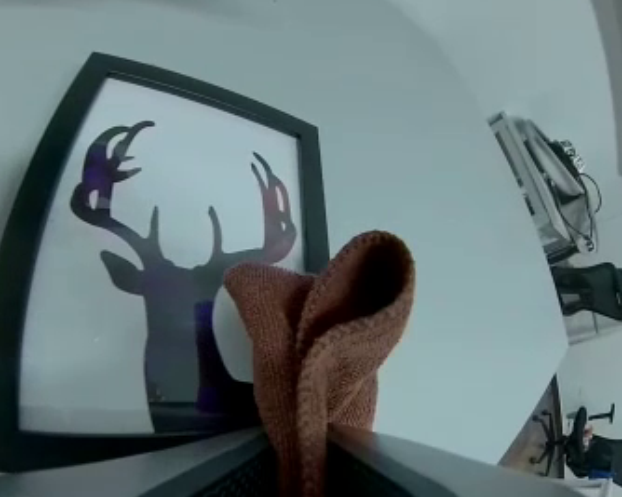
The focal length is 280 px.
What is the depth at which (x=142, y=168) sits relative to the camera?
0.119m

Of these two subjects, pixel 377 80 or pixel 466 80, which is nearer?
pixel 377 80

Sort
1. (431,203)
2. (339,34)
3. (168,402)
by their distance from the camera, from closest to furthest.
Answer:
(168,402) < (431,203) < (339,34)

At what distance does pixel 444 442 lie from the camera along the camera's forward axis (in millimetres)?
170

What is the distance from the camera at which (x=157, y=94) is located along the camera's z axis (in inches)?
5.42

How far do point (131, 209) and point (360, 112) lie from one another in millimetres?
230

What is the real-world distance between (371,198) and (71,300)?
199mm

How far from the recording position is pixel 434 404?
6.97 inches

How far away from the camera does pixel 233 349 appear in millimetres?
111

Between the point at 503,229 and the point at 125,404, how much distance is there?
1.680 ft

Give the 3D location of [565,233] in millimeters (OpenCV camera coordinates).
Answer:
(1199, -110, 1073)

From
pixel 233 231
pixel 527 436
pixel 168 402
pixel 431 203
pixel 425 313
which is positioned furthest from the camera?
pixel 527 436

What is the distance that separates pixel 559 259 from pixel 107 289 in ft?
6.018

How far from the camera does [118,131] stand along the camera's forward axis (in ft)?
0.387

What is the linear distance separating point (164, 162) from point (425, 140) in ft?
1.024

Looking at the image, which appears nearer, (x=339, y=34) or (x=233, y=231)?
(x=233, y=231)

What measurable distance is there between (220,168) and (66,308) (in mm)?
97

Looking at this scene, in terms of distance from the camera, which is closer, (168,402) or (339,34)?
(168,402)

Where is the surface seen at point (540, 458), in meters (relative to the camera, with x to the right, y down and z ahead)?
(2.085, 1.798, 1.650)

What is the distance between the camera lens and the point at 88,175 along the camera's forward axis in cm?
10.4

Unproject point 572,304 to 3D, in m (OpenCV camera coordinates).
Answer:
(2.052, 0.367, 1.697)

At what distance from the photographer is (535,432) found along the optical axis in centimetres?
177.0

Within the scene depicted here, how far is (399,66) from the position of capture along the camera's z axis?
416 mm
